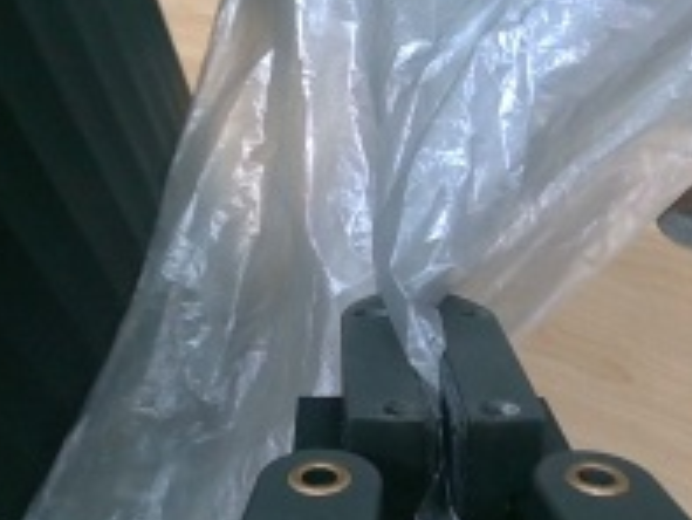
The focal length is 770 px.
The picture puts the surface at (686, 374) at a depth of 31 centimeters.
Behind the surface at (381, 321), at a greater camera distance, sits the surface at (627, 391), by 20 centimeters.
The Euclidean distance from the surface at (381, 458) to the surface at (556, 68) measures 8 centimeters.
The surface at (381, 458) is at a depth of 8 centimeters.
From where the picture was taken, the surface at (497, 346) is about 9 centimeters away.
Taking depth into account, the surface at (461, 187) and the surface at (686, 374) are 23 centimeters apart.
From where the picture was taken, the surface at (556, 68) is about 13 centimeters away.
